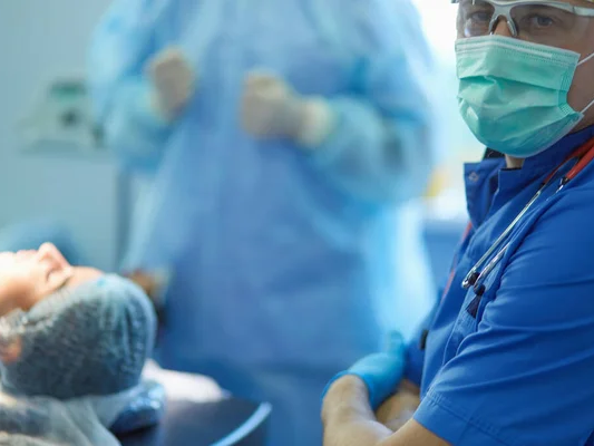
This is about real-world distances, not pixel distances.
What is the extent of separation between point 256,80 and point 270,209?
27 cm

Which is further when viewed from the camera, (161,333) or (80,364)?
(161,333)

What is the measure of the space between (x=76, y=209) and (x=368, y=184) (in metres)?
1.19

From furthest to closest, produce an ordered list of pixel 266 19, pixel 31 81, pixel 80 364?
pixel 31 81
pixel 266 19
pixel 80 364

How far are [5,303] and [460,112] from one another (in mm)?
750

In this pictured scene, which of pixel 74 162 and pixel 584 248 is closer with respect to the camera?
pixel 584 248

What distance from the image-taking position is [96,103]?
188 centimetres

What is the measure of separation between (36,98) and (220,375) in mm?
1183

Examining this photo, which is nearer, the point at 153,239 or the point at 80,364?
the point at 80,364

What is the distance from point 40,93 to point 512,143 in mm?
1863

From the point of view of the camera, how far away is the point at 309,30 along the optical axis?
1.67 metres

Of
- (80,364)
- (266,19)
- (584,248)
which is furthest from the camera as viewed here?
(266,19)

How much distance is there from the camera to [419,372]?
1.11 meters

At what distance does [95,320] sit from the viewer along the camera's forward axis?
1178 mm

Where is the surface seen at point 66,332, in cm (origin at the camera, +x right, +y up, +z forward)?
(-35, -16, 116)

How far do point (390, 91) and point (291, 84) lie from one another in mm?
219

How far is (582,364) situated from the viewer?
744mm

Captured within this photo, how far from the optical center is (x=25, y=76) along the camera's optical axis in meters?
2.37

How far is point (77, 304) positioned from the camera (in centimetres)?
117

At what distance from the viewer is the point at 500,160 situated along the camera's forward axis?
1034mm

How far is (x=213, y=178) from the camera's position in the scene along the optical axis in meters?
1.68

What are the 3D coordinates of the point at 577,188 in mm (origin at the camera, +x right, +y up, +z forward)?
(282, 34, 781)

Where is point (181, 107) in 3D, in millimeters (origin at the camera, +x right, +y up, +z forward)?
(-256, 254, 1709)
